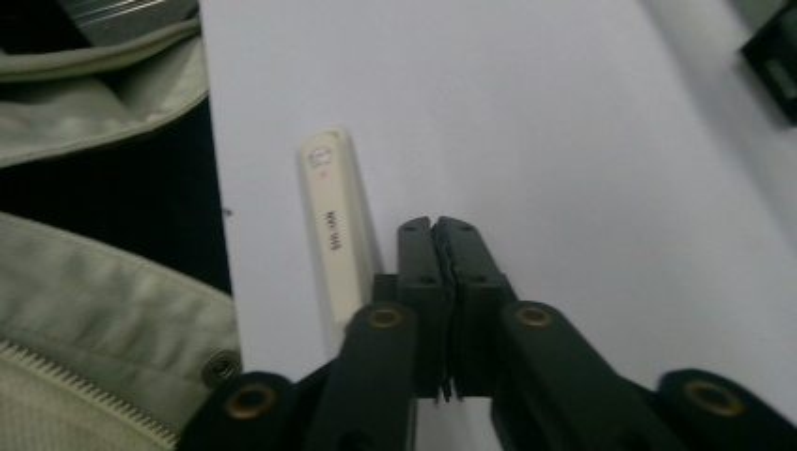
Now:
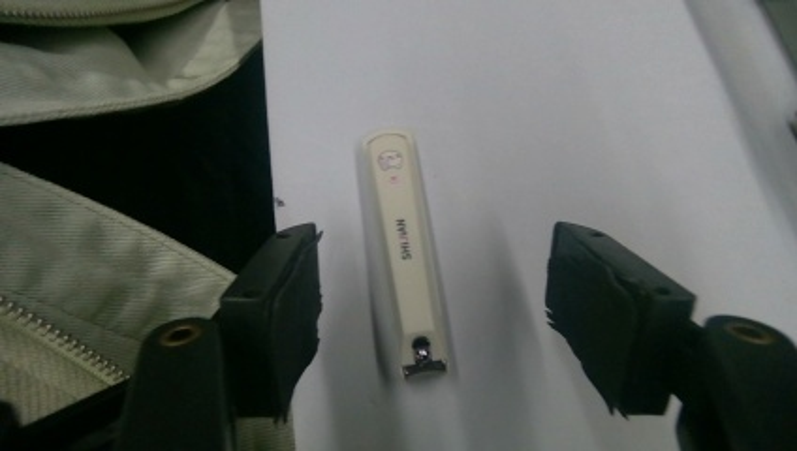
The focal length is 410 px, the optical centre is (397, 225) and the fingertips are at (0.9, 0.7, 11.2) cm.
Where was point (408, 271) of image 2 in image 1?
[337, 262]
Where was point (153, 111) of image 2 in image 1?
[125, 145]
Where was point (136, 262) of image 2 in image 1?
[118, 286]
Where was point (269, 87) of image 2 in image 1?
[214, 105]
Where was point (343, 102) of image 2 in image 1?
[280, 109]
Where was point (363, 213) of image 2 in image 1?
[304, 209]
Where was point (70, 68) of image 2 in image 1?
[49, 116]
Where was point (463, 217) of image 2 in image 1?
[394, 202]
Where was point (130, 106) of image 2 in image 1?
[99, 142]
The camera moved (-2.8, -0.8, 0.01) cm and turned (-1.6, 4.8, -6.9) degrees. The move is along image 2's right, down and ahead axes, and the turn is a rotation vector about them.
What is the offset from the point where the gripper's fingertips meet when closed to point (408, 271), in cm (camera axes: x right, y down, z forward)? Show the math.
Match in image 1: (337, 262)
Lens distortion: small
Without the rotation = (337, 262) rotated by (1.6, -4.8, 6.9) degrees = (298, 241)
Shift in x = 298 - 408 = -110 px
Pixels from centre = 298 - 397 = -99 px
Depth = (focal length · move right - pixels from centre · move ahead) / shift = (410 · (-2.8) - (-99) · 0.01) / (-110) = (-1148 - (-0.99)) / (-110) = -1147.01 / (-110) = 10.4 cm
Right of the camera = (x - centre x) · depth / focal length = (408 - 397) · 10.4 / 410 = 0.3 cm
Down from the camera = (y - centre y) · depth / focal length = (271 - 225) · 10.4 / 410 = 1.2 cm
Offset = (right, down, depth) - fingertips = (0.3, 1.2, 10.4) - (0.9, 0.7, 11.2) = (-0.6, 0.5, -0.8) cm
Between the fingers? yes
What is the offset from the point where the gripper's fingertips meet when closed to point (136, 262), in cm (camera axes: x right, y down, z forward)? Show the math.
Match in image 1: (118, 286)
Lens distortion: small
Without the rotation = (118, 286) rotated by (1.6, -4.8, 6.9) degrees = (60, 240)
Shift in x = 60 - 136 = -76 px
Pixels from centre = 60 - 397 = -337 px
Depth = (focal length · move right - pixels from centre · move ahead) / shift = (410 · (-2.8) - (-337) · 0.01) / (-76) = (-1148 - (-3.37)) / (-76) = -1144.63 / (-76) = 15.1 cm
Right of the camera = (x - centre x) · depth / focal length = (136 - 397) · 15.1 / 410 = -9.6 cm
Down from the camera = (y - centre y) · depth / focal length = (262 - 225) · 15.1 / 410 = 1.4 cm
Offset = (right, down, depth) - fingertips = (-9.6, 1.4, 15.1) - (0.9, 0.7, 11.2) = (-10.5, 0.7, 3.9) cm
Between the fingers? no
